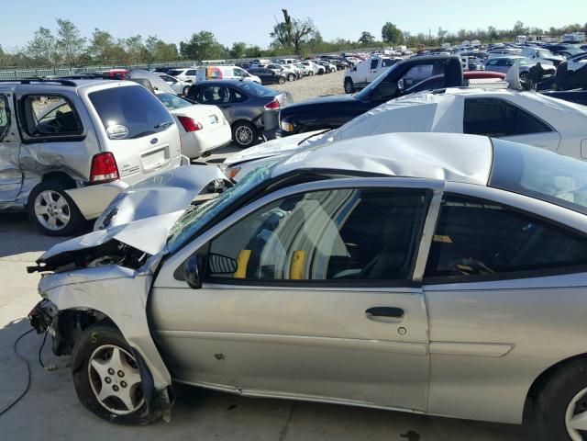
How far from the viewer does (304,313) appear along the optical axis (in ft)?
8.63

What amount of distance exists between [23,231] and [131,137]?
2.09 m

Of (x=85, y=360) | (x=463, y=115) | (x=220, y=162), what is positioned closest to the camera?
(x=85, y=360)

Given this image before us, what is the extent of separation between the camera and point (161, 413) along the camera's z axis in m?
3.02

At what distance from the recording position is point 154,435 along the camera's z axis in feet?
10.1

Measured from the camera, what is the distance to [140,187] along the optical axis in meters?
4.59

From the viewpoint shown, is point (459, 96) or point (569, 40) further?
point (569, 40)

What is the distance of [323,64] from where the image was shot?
56688 mm

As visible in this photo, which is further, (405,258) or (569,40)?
(569,40)

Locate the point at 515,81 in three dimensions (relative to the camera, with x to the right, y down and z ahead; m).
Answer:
(3.01, -1.88, 7.16)

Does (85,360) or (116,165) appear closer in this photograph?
(85,360)

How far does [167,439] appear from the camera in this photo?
9.91 ft

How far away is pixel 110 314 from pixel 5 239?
4755 millimetres

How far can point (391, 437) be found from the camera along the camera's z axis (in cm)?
289

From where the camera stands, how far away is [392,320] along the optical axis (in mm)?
2484

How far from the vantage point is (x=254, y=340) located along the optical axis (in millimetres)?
2744

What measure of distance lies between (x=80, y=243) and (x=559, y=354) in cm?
281

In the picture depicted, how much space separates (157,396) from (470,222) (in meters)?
1.94

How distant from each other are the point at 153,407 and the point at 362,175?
175cm

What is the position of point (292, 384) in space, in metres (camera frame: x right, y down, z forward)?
(-0.01, 0.87, 2.81)

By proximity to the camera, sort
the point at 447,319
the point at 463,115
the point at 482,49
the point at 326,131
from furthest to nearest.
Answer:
the point at 482,49 > the point at 326,131 > the point at 463,115 > the point at 447,319

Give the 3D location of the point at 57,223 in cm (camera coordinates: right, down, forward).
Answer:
(-300, 4, 671)

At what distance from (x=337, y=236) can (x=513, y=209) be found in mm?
857
